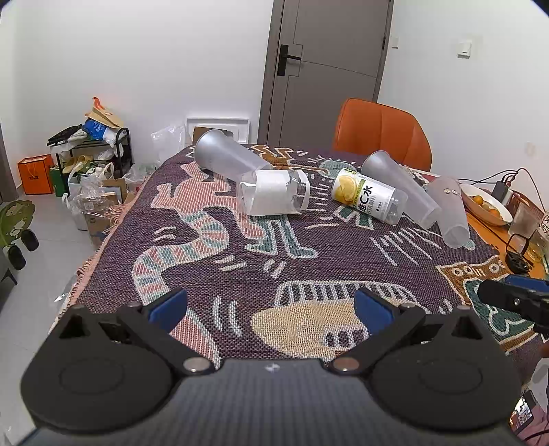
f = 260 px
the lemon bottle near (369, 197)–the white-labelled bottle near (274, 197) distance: 0.162 metres
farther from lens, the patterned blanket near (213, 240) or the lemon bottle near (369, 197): the lemon bottle
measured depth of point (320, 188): 0.494 metres
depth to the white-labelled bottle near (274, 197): 0.361 metres
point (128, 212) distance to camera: 0.368 metres
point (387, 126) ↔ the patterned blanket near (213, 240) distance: 0.921 metres
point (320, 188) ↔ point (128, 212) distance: 0.356 metres
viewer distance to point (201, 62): 1.421 metres
